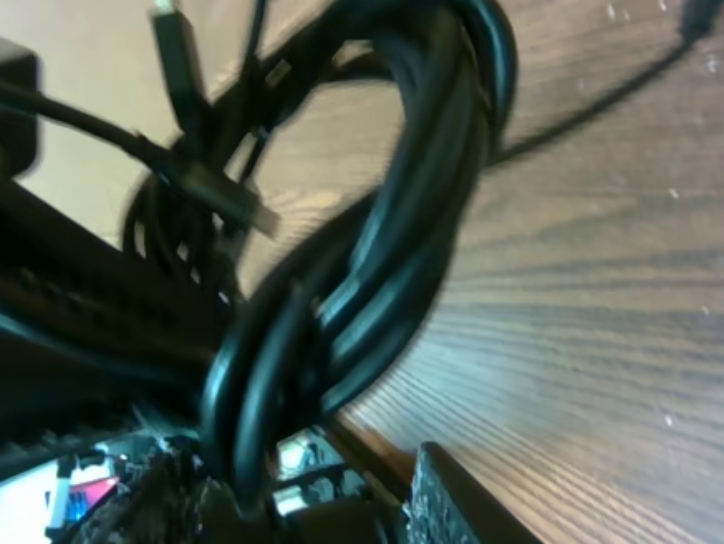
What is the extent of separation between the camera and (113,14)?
2.484 feet

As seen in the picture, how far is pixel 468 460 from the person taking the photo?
0.32 m

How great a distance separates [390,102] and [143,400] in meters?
0.29

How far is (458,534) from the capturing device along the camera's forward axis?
6.9 centimetres

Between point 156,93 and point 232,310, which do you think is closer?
point 232,310

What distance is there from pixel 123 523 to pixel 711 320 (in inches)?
7.71

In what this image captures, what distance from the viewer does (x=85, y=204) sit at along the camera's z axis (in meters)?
0.78

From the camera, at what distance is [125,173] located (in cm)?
80.1

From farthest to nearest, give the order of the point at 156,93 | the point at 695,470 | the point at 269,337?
the point at 156,93, the point at 695,470, the point at 269,337

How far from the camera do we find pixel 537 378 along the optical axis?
265mm

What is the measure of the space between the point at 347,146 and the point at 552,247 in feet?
0.69

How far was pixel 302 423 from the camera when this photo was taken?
0.09 metres

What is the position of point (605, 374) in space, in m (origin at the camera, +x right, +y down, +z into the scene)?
(0.100, 0.042, 0.231)

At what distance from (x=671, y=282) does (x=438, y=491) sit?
162 millimetres

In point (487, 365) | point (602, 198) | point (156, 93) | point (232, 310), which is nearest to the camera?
point (232, 310)

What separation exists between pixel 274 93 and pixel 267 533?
10.72 inches

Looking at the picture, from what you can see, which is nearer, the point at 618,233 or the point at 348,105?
the point at 618,233

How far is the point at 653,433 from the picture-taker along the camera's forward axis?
21.4 centimetres

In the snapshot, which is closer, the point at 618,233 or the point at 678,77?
the point at 678,77

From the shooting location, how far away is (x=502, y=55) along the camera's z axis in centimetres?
10.3

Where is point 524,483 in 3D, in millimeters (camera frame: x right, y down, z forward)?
(82, 107, 281)

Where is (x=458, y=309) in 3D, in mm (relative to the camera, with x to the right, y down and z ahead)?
(54, 21, 314)

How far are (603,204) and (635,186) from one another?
0.050 feet
